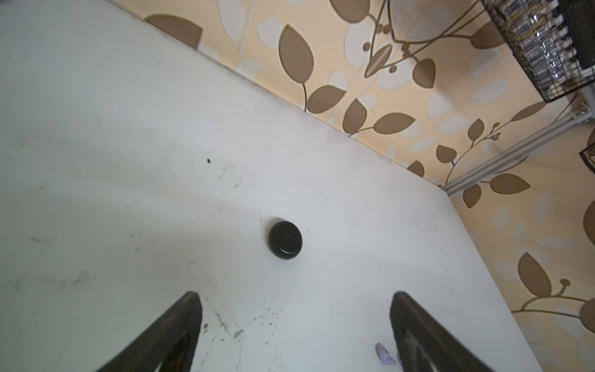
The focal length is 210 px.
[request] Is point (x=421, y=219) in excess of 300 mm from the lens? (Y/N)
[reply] Y
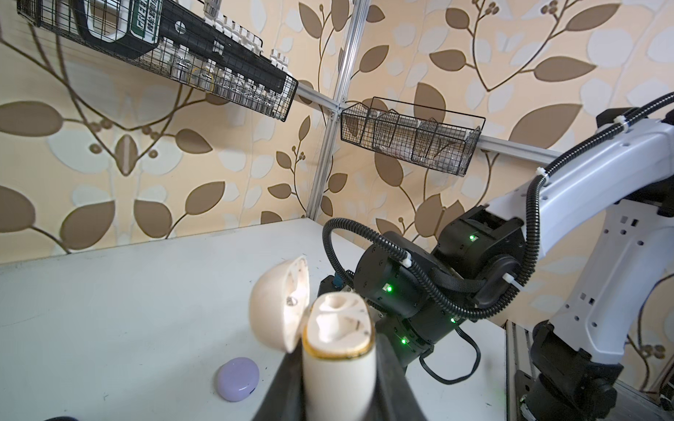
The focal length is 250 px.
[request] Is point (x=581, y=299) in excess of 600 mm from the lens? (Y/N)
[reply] N
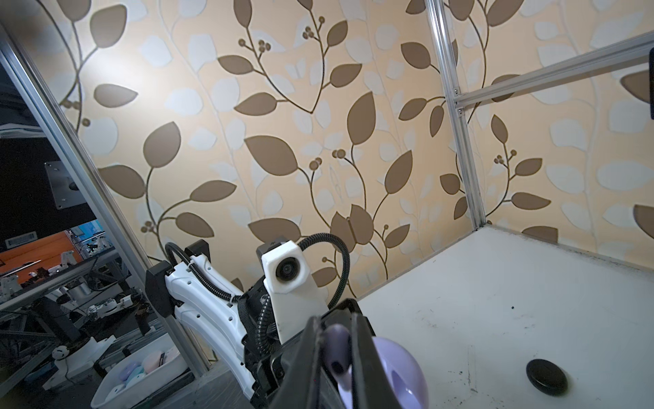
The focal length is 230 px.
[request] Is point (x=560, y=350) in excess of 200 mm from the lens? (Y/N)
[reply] Y
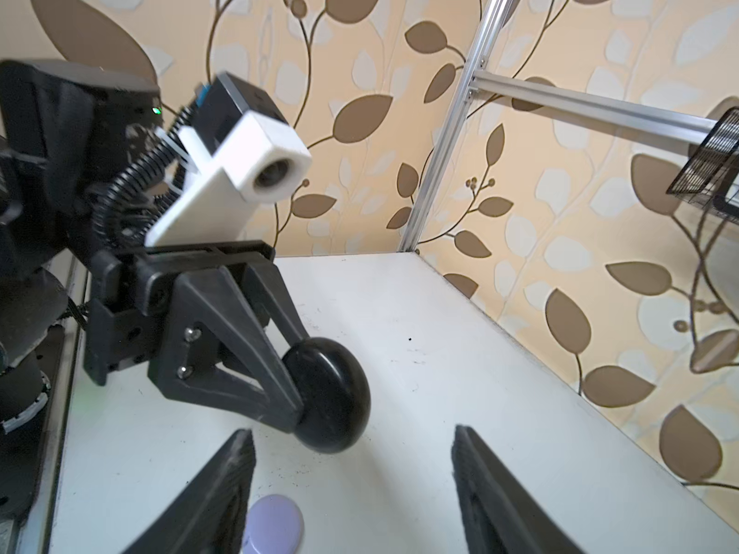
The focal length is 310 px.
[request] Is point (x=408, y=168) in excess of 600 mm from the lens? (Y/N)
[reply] Y
